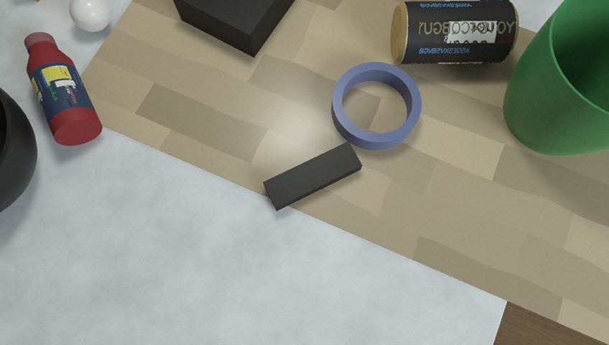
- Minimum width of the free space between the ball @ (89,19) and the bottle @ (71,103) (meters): 0.028
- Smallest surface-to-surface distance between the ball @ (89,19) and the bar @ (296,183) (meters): 0.270
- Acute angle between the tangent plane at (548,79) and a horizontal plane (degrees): 89
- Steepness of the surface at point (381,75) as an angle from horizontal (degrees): 90
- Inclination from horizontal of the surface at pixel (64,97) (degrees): 19
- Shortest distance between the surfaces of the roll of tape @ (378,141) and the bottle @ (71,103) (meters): 0.248
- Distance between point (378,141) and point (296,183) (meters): 0.095
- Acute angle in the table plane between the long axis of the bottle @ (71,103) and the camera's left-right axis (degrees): 60
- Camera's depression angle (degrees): 73
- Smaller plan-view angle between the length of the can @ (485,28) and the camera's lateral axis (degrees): 1
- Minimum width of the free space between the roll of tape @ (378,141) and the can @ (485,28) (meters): 0.006
